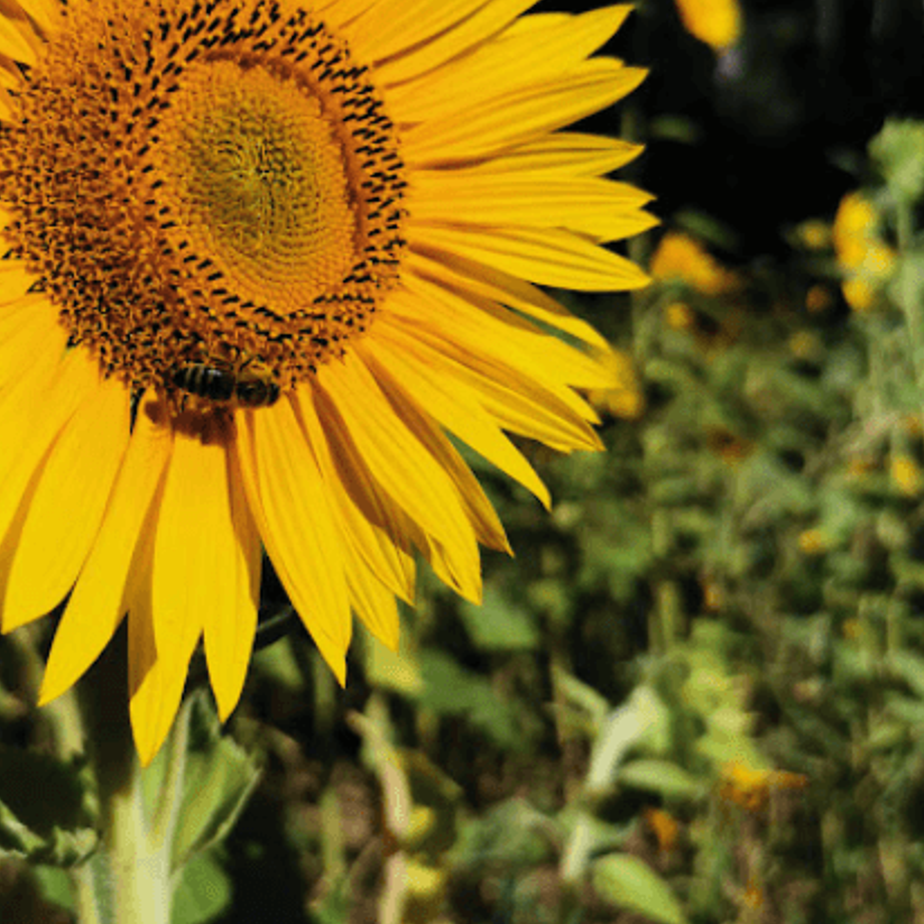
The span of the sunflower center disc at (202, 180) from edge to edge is three inches.
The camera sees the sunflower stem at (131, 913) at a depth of fourteen inches.
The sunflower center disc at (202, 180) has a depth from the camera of fifteen inches.
